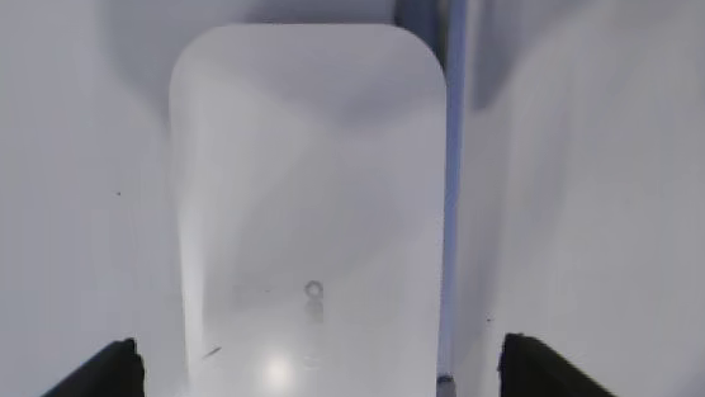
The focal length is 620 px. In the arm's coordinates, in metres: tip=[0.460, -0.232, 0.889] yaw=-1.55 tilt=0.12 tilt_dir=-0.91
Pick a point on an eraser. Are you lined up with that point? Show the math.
Eraser: at (308, 272)
Spot straight below the gripper: (307, 317)
Offset right in the picture ≈ 0.001 m
Offset up in the picture ≈ 0.011 m
Picture right, in the arm's axes = (cos(yaw), sin(yaw)) = (cos(-1.55), sin(-1.55)) = (0.021, -1.000)
Picture up, in the arm's axes = (-sin(yaw), cos(yaw)) = (1.000, 0.021)
Move = offset right * picture right + offset up * picture up = 0.001 * (0.021, -1.000) + 0.011 * (1.000, 0.021) = (0.011, -0.001) m
Target = tip + move = (0.460, -0.232) + (0.011, -0.001) = (0.471, -0.233) m
Distance to move = sqrt(0.011^2 + (-0.001)^2) = 0.011 m
Lined up (within 0.02 m)? 0.011 < 0.02, so yes
